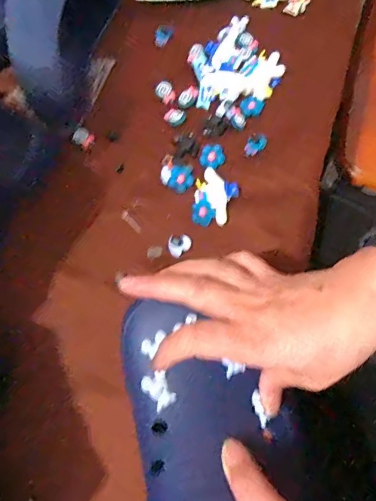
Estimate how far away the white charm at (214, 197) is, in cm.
42.6
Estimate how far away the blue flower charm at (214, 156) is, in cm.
43.8
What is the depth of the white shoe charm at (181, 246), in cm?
41.5
